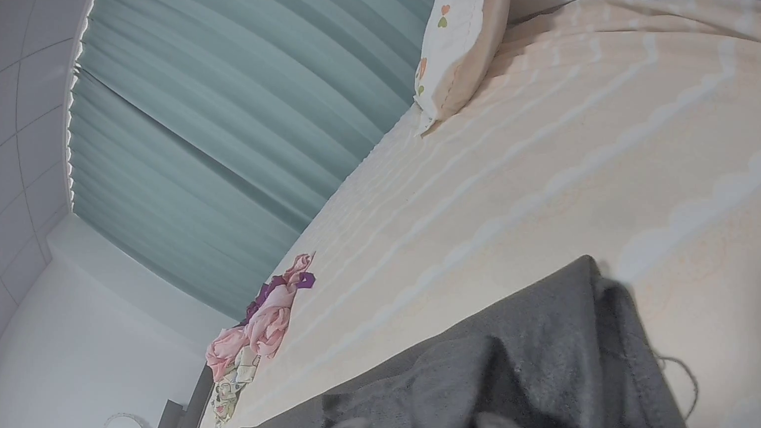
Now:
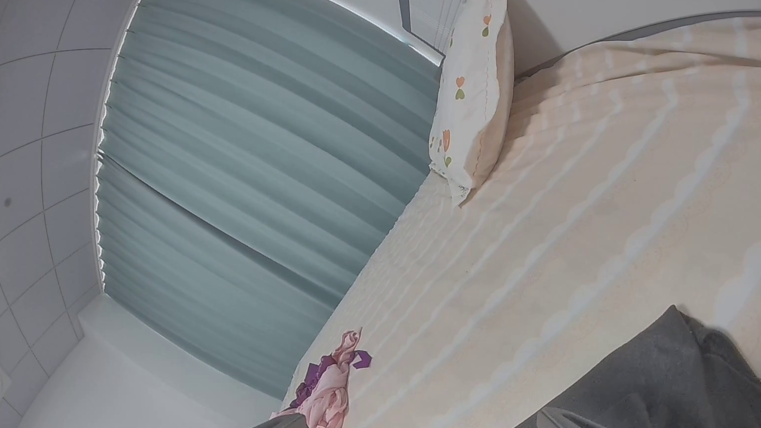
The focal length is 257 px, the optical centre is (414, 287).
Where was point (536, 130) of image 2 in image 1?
[515, 71]
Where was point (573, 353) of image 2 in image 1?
[463, 283]
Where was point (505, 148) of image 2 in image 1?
[482, 85]
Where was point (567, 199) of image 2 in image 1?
[513, 136]
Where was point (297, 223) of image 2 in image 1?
[272, 142]
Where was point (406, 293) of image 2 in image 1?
[356, 219]
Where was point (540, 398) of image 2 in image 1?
[424, 324]
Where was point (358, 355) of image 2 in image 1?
[305, 276]
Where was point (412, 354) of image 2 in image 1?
[344, 276]
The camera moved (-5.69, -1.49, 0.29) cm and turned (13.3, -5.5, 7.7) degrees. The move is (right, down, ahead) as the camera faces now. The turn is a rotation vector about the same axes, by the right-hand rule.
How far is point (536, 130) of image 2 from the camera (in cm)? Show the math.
Match in image 1: (515, 71)
Lens distortion: too large to triangulate
Depth by eye ≈ 36.8 cm
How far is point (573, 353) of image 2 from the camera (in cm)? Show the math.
Match in image 1: (463, 283)
Lens distortion: too large to triangulate
Depth by eye ≈ 15.2 cm
